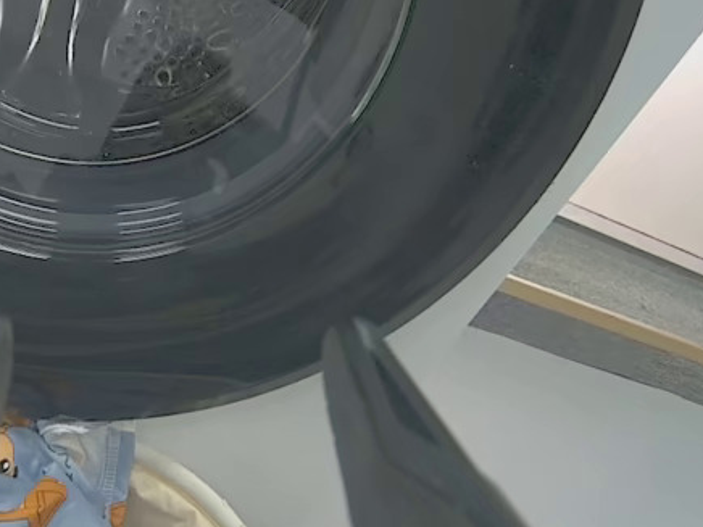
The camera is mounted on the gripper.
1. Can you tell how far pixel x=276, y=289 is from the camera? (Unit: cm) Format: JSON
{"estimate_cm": 44.6}
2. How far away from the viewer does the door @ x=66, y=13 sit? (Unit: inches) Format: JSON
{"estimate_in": 15.0}
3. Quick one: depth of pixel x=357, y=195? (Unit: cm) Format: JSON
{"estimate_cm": 42.3}
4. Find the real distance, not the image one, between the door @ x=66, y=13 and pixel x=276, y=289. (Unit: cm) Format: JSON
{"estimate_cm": 18.6}
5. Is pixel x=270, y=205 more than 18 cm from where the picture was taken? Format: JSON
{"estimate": true}
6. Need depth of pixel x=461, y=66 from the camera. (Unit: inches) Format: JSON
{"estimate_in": 15.5}
